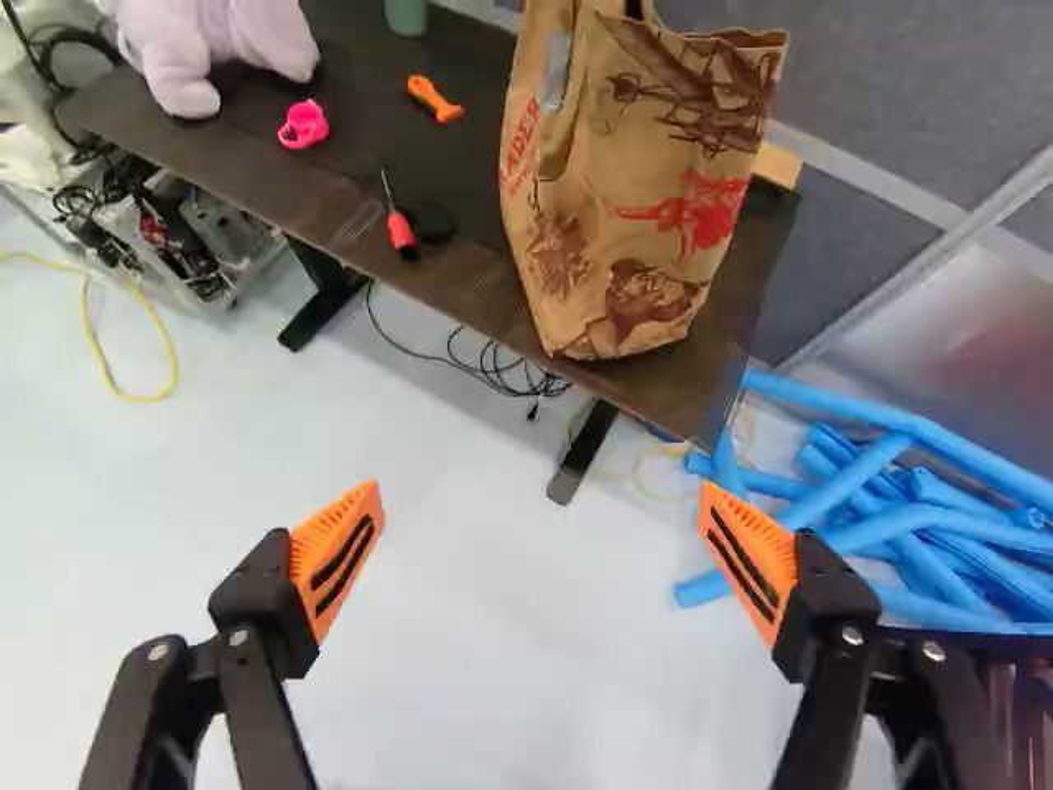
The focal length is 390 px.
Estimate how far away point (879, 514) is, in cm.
94.3
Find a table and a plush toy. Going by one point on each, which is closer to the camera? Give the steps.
Table: at (724, 364), depth ≈ 48.9 cm
Plush toy: at (216, 50), depth ≈ 55.6 cm
Compare the depths: 48.9 < 55.6
Closer: table
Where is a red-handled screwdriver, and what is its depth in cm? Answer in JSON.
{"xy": [398, 236], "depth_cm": 48.4}
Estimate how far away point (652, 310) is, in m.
0.352
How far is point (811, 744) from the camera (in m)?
0.081
